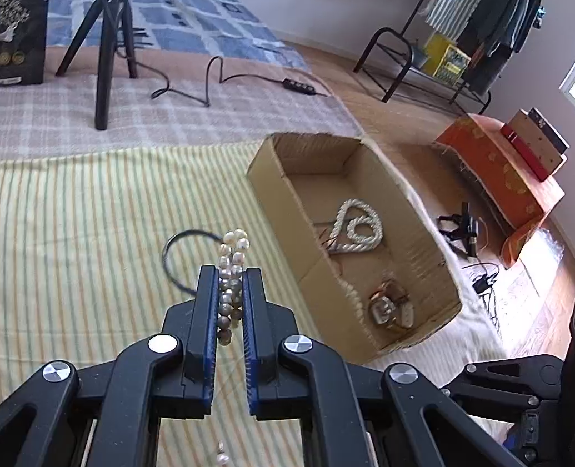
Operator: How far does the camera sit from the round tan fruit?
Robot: no round tan fruit in view
